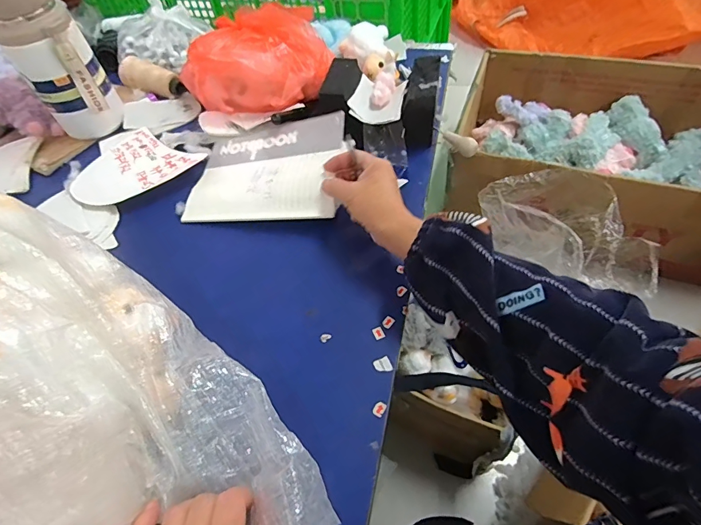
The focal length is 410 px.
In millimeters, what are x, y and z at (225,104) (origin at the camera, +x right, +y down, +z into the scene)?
(-184, -233, 602)

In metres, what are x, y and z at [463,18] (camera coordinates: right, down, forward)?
(0.463, -1.007, 1.681)

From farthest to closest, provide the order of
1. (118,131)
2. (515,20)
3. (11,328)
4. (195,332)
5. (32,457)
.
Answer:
(515,20) > (118,131) > (195,332) > (11,328) > (32,457)

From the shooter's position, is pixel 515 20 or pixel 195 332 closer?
pixel 195 332

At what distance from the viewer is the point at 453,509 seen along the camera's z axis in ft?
2.487

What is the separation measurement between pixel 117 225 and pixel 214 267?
0.164 metres

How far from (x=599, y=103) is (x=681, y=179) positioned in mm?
310

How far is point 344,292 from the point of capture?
42.8 cm

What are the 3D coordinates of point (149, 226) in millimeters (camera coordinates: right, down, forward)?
(-251, -46, 511)

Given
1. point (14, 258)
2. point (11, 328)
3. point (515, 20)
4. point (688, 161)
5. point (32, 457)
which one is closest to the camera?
point (32, 457)

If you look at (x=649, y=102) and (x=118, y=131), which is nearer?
(x=118, y=131)

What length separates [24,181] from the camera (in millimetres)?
581

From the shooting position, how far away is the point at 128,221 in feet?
1.706

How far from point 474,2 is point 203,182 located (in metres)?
1.724

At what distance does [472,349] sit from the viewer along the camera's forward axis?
1.166 ft

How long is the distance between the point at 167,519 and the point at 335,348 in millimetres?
188

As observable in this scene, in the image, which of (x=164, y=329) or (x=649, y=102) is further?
(x=649, y=102)

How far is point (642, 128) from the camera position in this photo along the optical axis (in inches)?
42.03

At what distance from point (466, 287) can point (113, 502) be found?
0.287m

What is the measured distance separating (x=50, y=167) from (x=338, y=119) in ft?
1.405

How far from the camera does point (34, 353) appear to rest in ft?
0.798

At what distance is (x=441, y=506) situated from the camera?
75.6 centimetres

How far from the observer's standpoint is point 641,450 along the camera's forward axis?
0.794ft
